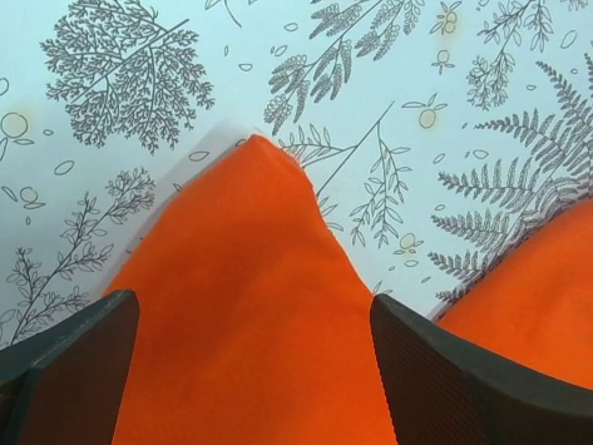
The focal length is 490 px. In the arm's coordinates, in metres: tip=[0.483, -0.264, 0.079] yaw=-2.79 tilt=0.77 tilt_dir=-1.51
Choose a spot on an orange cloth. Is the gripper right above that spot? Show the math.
Orange cloth: pixel (240, 315)
Going straight down, the gripper lands at: (221, 274)
Offset right in the image: about 0.008 m
Offset up in the image: about -0.017 m
Image right, in the arm's axes = (cos(yaw), sin(yaw)) = (cos(-2.79), sin(-2.79)) = (-0.939, -0.344)
Image up, in the arm's axes = (-sin(yaw), cos(yaw)) = (0.344, -0.939)
Move = offset right * image right + offset up * image up = 0.008 * (-0.939, -0.344) + (-0.017) * (0.344, -0.939) = (-0.013, 0.013) m
Target = tip + move = (0.483, -0.264) + (-0.013, 0.013) = (0.470, -0.251) m
Distance to move = sqrt((-0.013)^2 + 0.013^2) = 0.018 m
Lined up (within 0.02 m)? 0.018 < 0.02, so yes
